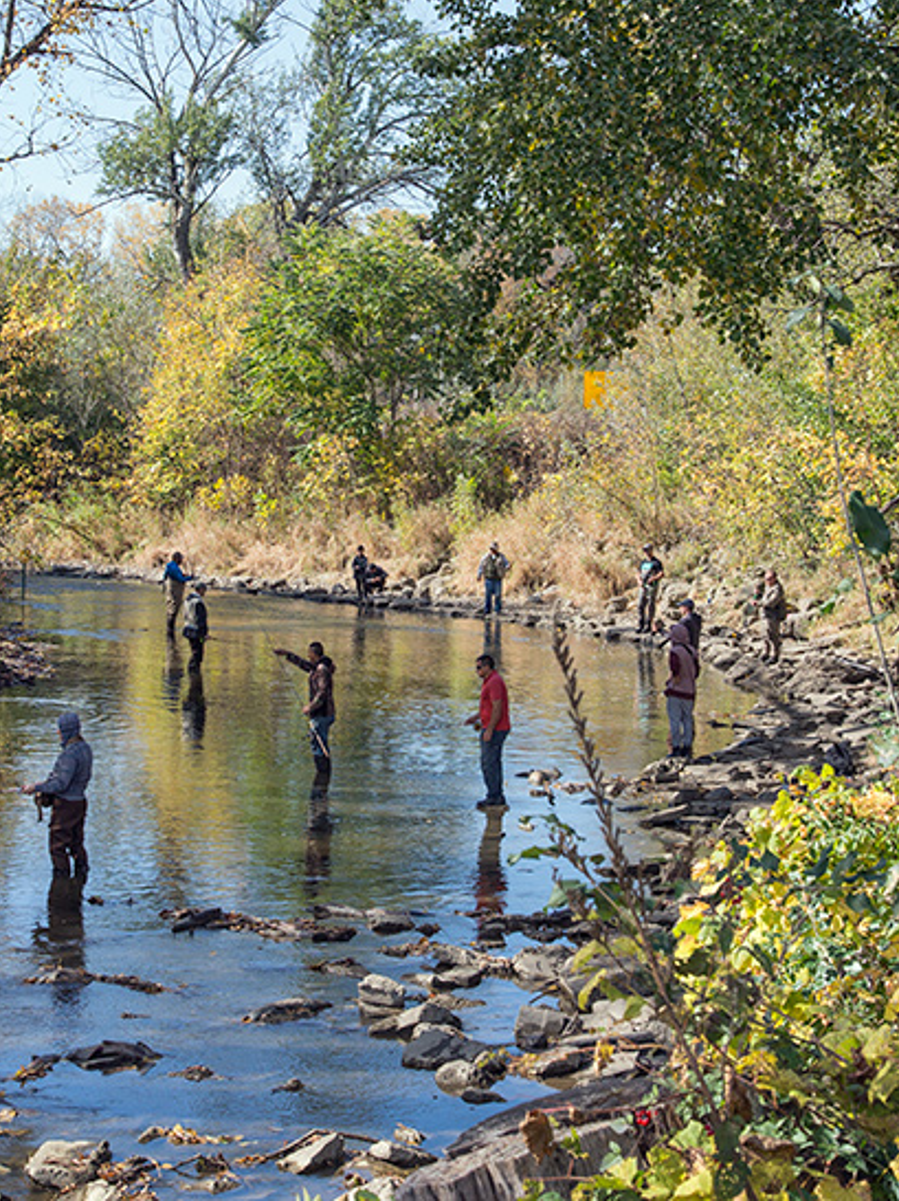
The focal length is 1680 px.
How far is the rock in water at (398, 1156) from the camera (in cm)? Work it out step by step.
Opposite edges: (370, 1145), (433, 1163)
Actual size ≈ 30.0 cm
Apparent size = √((433 − 370)² + (1163 − 1145)²) = 66 px
Distance from the camera = focal length × actual size ÷ apparent size = 1680 × 30.0 ÷ 66 = 763.6 cm
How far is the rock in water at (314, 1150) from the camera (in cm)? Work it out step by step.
Opposite edges: (278, 1167), (344, 1140)
Actual size ≈ 33.5 cm
Apparent size = √((344 − 278)² + (1167 − 1140)²) = 71 px
Distance from the camera = focal length × actual size ÷ apparent size = 1680 × 33.5 ÷ 71 = 792.7 cm
